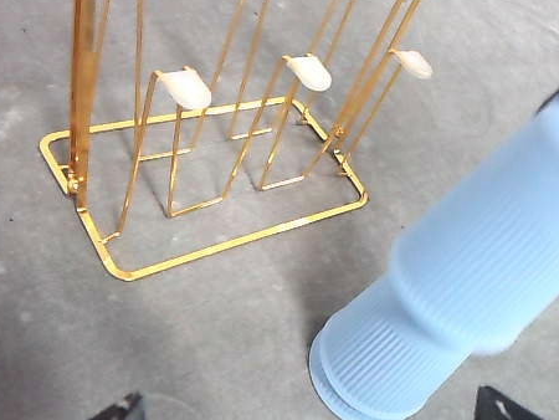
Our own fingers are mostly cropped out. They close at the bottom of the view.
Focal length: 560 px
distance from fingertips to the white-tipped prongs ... 9.7 inches.
